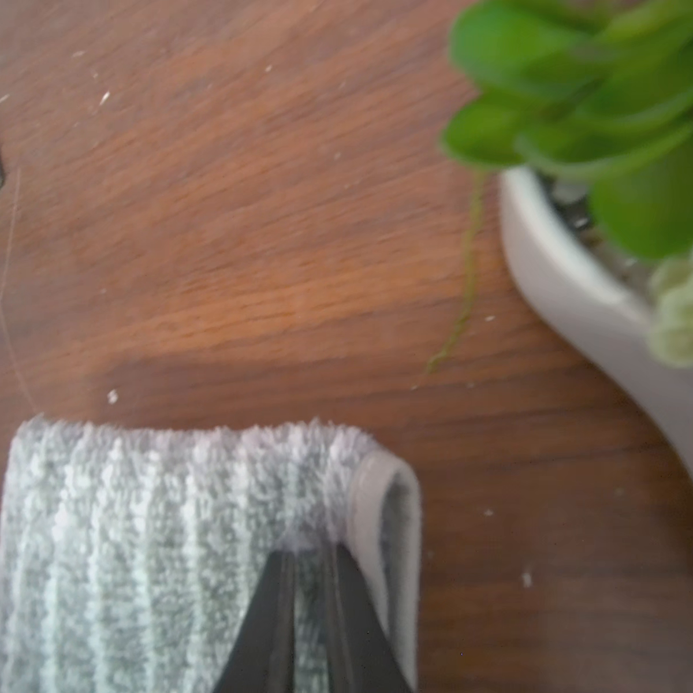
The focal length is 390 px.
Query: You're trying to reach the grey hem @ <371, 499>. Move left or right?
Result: Should be right.
